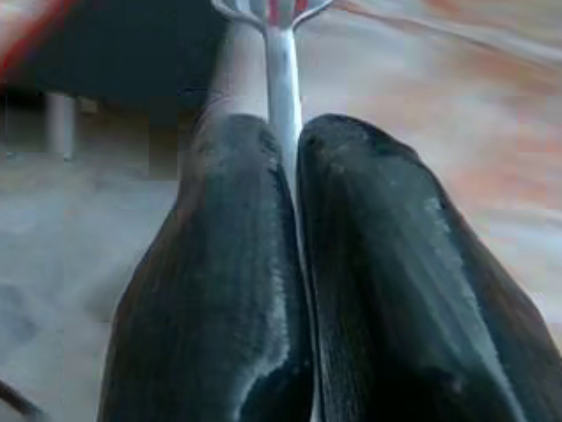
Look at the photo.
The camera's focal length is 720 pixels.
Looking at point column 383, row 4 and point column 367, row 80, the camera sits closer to point column 367, row 80.
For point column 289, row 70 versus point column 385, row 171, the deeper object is point column 289, row 70.
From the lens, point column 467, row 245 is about 7.1 centimetres away.
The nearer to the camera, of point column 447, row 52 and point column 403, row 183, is point column 403, row 183.
